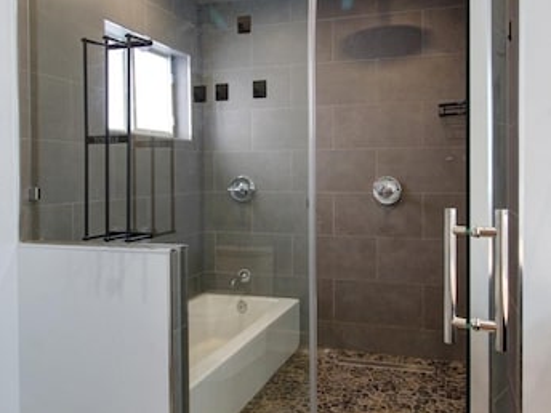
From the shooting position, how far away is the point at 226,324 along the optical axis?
2.16m

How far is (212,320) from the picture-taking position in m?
2.14

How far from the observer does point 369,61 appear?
321 cm

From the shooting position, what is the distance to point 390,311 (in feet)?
10.8

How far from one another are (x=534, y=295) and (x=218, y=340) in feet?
4.38

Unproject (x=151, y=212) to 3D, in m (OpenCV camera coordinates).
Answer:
(-0.57, 0.02, 2.17)

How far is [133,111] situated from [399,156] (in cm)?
185

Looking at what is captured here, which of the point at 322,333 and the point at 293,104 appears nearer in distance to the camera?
the point at 293,104

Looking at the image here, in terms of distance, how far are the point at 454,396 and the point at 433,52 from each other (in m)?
2.23

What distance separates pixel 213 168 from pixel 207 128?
0.61 feet

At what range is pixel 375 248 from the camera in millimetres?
3295

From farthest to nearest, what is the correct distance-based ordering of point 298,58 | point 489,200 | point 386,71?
point 386,71, point 298,58, point 489,200

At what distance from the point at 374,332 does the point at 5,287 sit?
2.32m

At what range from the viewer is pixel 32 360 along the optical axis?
7.49 feet

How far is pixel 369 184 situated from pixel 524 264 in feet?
5.85

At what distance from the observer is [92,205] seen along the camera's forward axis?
223 centimetres

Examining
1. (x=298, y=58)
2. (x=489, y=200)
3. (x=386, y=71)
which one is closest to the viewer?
(x=489, y=200)

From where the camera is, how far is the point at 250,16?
6.62 ft

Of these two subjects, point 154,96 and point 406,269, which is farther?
point 406,269

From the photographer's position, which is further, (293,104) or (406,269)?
(406,269)

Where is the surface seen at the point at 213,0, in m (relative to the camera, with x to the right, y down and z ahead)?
(-0.27, -0.93, 2.05)

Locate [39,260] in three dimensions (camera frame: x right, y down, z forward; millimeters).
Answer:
(-1104, 247, 2253)

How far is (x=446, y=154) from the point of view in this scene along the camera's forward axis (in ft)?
10.1
